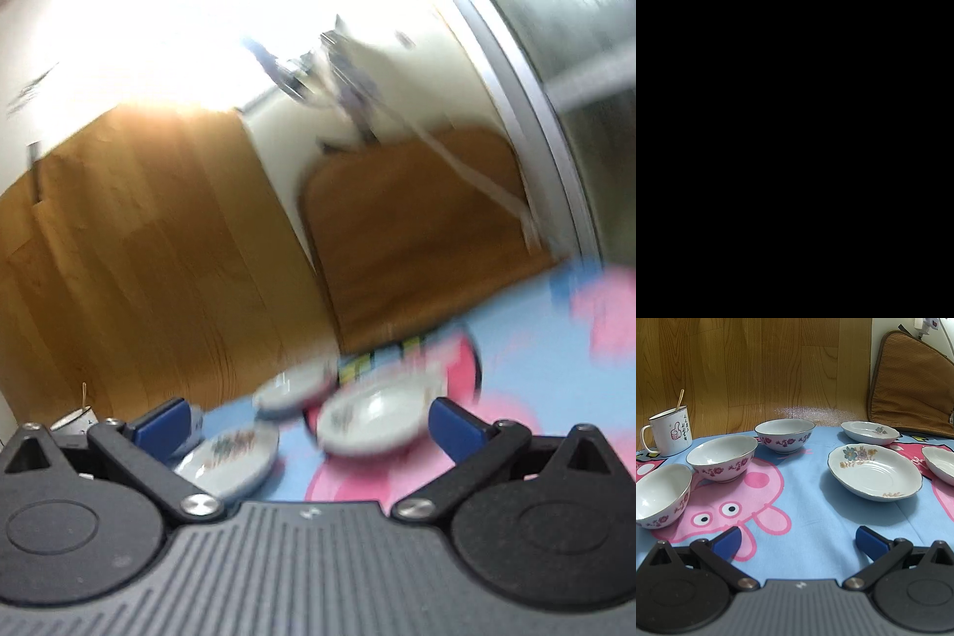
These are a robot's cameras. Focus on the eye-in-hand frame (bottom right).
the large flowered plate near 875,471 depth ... 23 centimetres.
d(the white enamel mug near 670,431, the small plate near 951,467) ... 52 centimetres.
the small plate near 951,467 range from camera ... 23 centimetres.
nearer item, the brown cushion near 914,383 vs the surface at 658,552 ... The surface at 658,552.
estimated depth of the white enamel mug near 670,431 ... 28 centimetres.
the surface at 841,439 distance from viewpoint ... 32 centimetres.
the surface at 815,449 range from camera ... 29 centimetres.
